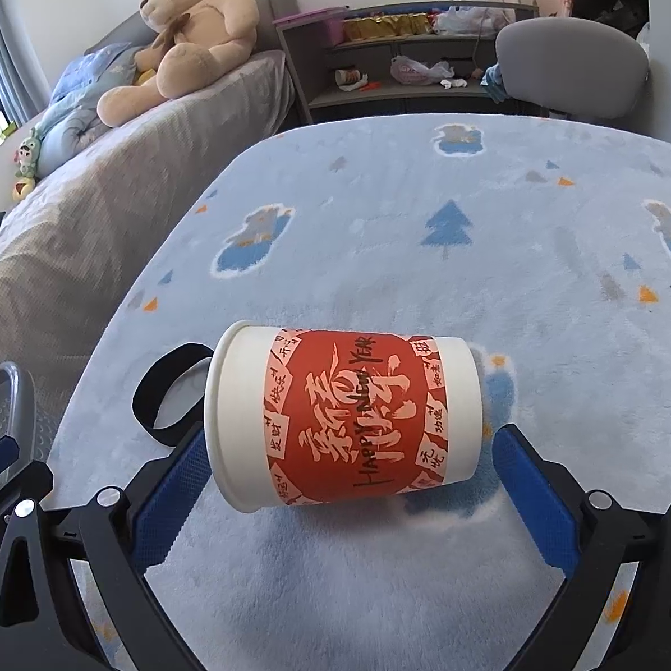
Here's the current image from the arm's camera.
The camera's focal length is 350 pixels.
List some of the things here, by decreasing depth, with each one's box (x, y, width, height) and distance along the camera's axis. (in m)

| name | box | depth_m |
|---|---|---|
| red white paper cup | [334, 68, 28, 18] | 1.043 |
| gray shelf | [308, 81, 180, 28] | 0.987 |
| clear plastic bag | [390, 56, 64, 29] | 0.885 |
| black strap loop | [132, 343, 82, 105] | 0.173 |
| red white paper cup | [204, 321, 278, 191] | 0.093 |

